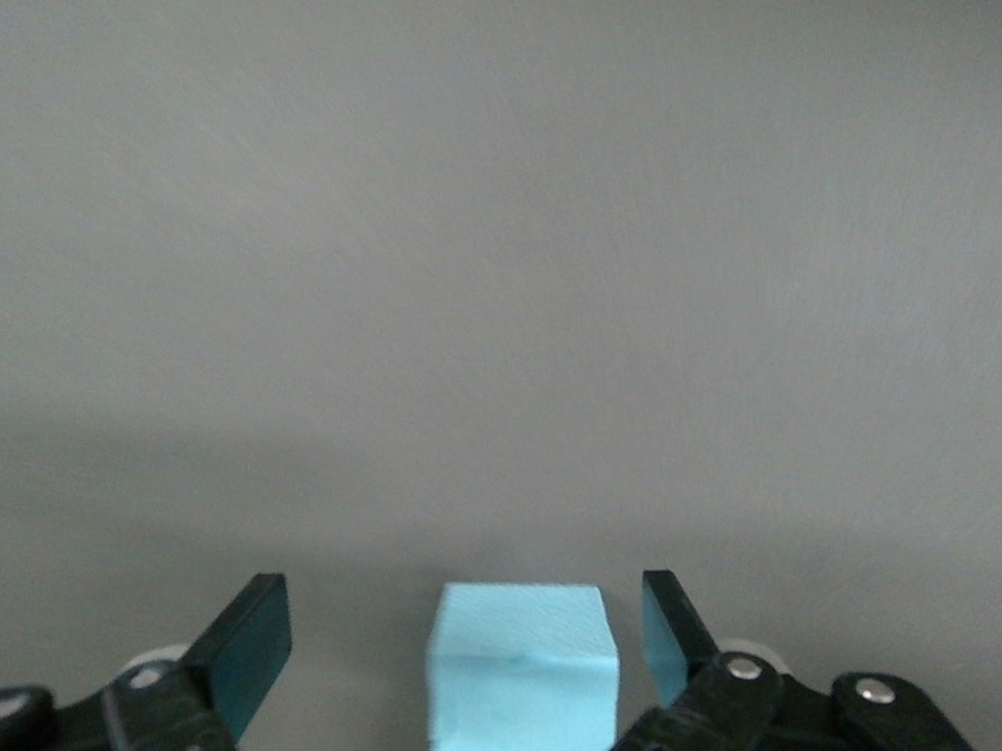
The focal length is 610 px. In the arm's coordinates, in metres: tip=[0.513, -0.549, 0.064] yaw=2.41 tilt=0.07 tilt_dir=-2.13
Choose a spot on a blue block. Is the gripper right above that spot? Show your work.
Blue block: pixel (520, 667)
Spot straight below the gripper: (482, 540)
Offset right in the picture ≈ 0.013 m
Offset up in the picture ≈ -0.025 m
Picture right, in the arm's axes = (cos(yaw), sin(yaw)) = (cos(2.41), sin(2.41)) = (-0.744, 0.668)
Picture up, in the arm's axes = (-sin(yaw), cos(yaw)) = (-0.668, -0.744)
Move = offset right · picture right + offset up · picture up = 0.013 · (-0.744, 0.668) + (-0.025) · (-0.668, -0.744) = (0.007, 0.027) m
New position = tip + move = (0.513, -0.549) + (0.007, 0.027) = (0.520, -0.522) m
Length of the move = √(0.007² + 0.027²) = 0.028 m
Lined up (within 0.02 m)? 0.028 ≥ 0.02, so no
